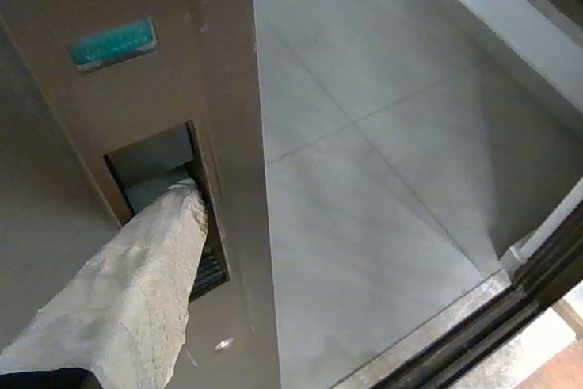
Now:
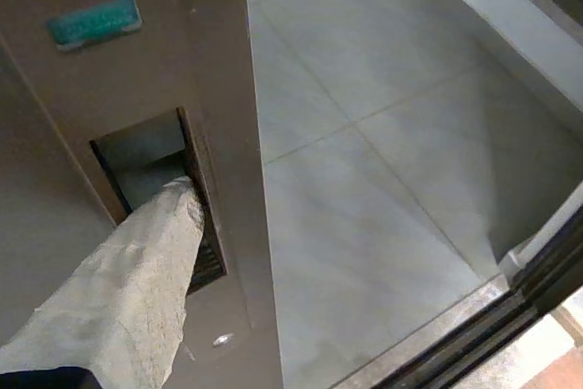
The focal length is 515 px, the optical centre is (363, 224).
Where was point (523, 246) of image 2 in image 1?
[524, 242]
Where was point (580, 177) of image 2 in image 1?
[577, 173]
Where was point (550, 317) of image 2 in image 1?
[551, 311]
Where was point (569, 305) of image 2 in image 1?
[570, 298]
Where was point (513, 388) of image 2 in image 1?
[517, 381]
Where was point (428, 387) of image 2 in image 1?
[433, 380]
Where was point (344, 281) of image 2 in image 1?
[349, 278]
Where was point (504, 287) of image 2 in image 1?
[505, 282]
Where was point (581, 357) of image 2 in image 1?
[582, 350]
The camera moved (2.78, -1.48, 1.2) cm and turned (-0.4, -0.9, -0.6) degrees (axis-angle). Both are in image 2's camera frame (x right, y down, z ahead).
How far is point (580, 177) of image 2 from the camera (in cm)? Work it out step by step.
Same point in image 1: (577, 173)
Lens distortion: small
Corrected for the turn = (577, 173) rotated by (0.4, 0.9, 0.6) degrees = (587, 171)
Parallax in x = 587 - 580 = 7 px, too small to triangulate
Estimated depth ≈ 145.1 cm
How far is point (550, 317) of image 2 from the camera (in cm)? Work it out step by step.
Same point in image 1: (551, 311)
Lens distortion: small
Corrected for the turn = (551, 311) rotated by (0.4, 0.9, 0.6) degrees = (559, 310)
Parallax in x = 559 - 550 = 9 px, too small to triangulate
Estimated depth ≈ 121.1 cm
